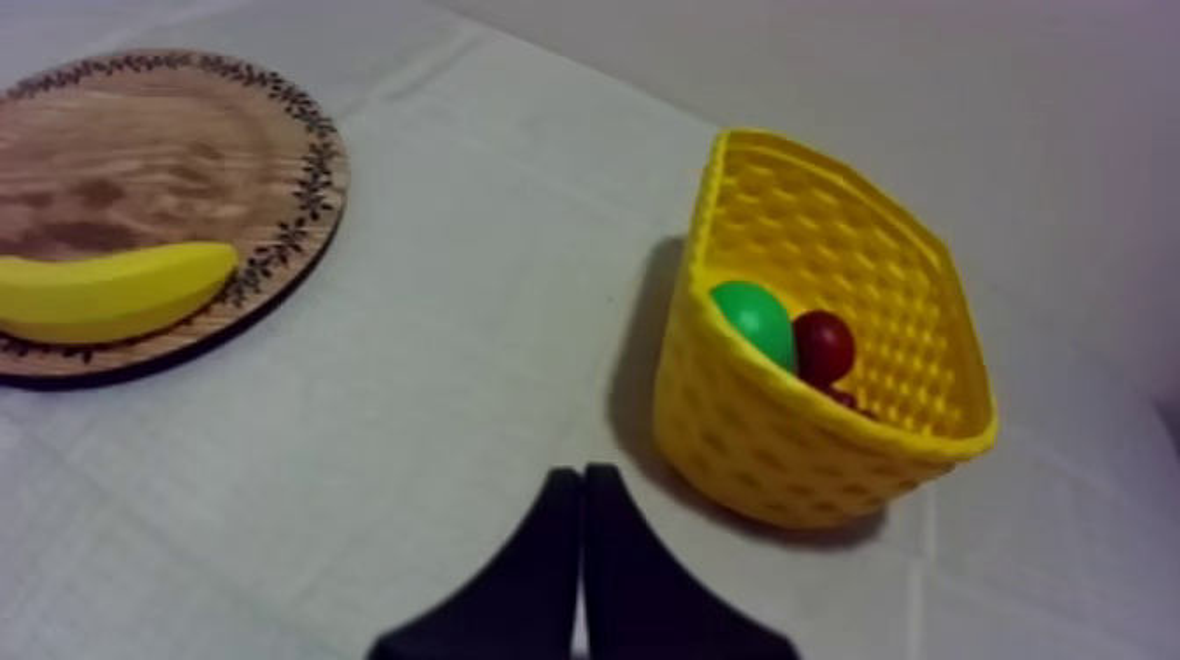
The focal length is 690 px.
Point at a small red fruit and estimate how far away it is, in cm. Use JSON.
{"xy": [826, 344], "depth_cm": 37.4}
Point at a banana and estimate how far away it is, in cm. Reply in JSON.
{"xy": [104, 299], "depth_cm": 23.1}
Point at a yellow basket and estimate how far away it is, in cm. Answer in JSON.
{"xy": [789, 457], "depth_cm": 28.0}
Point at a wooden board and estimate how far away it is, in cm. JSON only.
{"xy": [169, 148], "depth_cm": 34.7}
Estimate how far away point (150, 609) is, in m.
0.20
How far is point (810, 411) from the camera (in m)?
0.26
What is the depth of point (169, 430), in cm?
24.5
